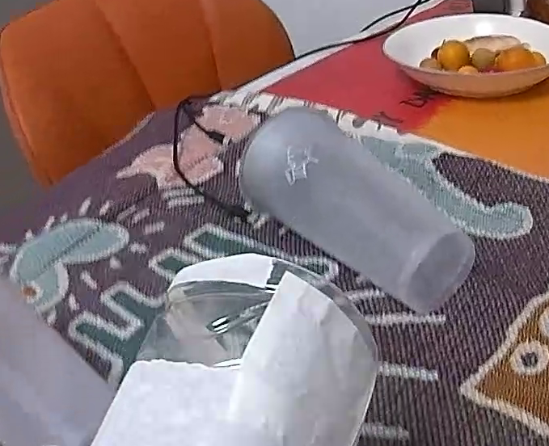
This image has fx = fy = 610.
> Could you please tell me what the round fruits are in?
The round fruits are in a white bowl.
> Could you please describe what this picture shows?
A table covered with a colourful patterned cloth holds a frosted grey cup lying on its side, a clear object partly covered in white, a dark cable and a bowl of fruit, with an orange chair behind it.
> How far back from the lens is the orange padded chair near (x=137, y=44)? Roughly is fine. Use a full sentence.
Measured from the camera, the orange padded chair near (x=137, y=44) is 90 cm away.
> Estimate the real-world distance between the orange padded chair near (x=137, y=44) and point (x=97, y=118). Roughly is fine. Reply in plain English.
Straight-line distance, the orange padded chair near (x=137, y=44) to point (x=97, y=118): 15 cm.
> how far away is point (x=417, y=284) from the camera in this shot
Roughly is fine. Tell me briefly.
The distance between the lens and point (x=417, y=284) is 31 cm.
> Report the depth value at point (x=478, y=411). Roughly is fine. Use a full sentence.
The distance from the camera to point (x=478, y=411) comes out to 27 cm.
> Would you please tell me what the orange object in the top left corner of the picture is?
It is a padded chair.
